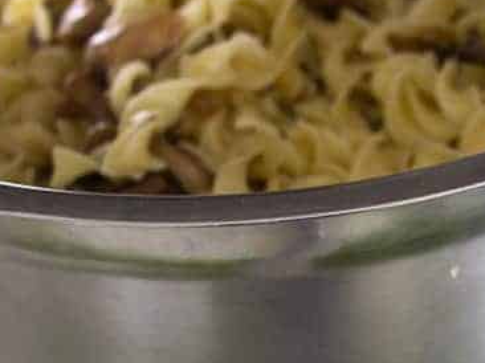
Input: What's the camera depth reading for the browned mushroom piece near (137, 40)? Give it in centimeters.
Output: 73.0
